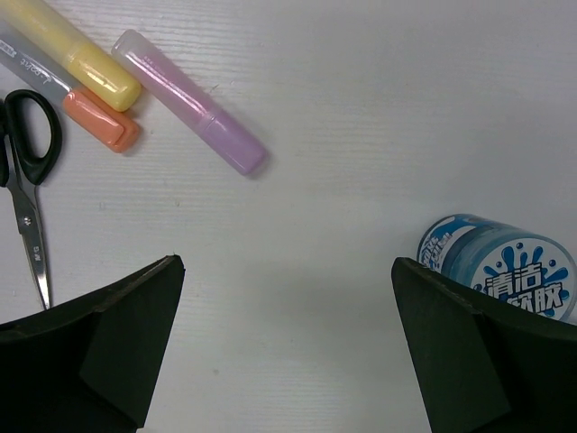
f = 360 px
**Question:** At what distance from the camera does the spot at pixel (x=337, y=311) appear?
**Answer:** That's 26.4 centimeters.

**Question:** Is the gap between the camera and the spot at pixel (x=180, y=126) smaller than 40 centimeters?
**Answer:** yes

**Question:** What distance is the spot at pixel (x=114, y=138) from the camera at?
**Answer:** It's roughly 22.6 centimeters from the lens.

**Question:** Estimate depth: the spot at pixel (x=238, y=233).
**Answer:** Close to 25.3 centimeters.

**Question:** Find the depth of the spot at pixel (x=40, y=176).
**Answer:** Around 23.8 centimeters.

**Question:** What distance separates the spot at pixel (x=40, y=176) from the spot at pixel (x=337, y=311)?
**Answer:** I'd say 22.9 centimeters.

